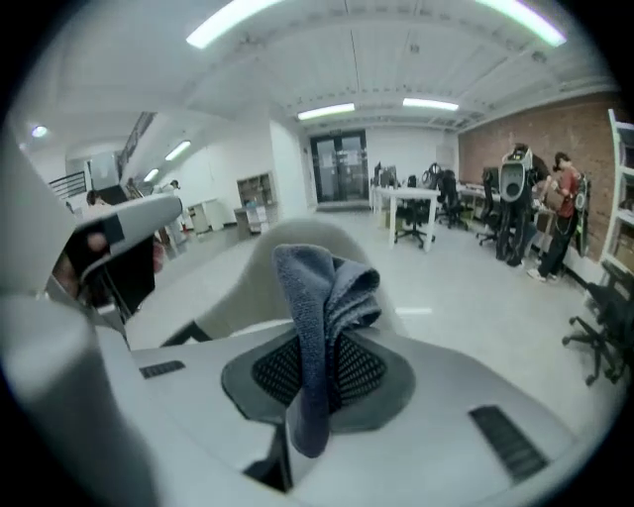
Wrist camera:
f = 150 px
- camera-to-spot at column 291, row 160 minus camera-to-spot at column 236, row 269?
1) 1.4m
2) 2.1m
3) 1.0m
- 1) 1.4m
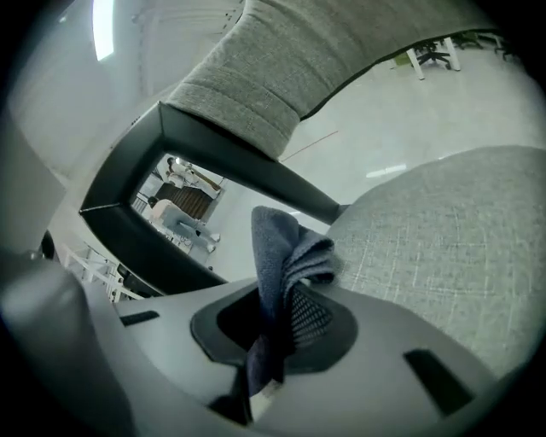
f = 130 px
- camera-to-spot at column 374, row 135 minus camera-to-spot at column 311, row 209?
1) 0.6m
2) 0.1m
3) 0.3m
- 1) 0.6m
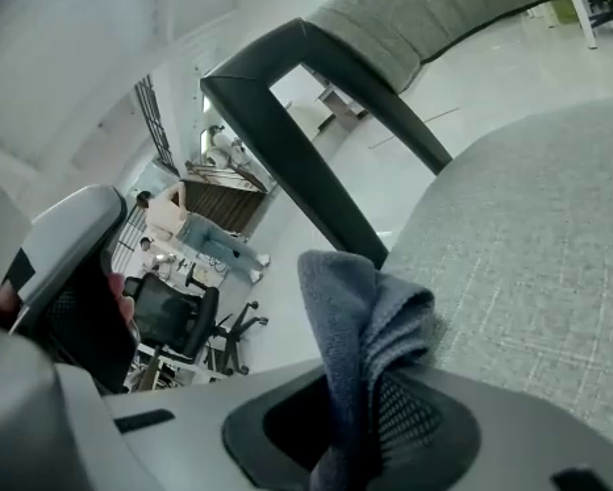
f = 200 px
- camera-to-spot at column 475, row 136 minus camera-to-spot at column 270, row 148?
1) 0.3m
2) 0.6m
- 2) 0.6m
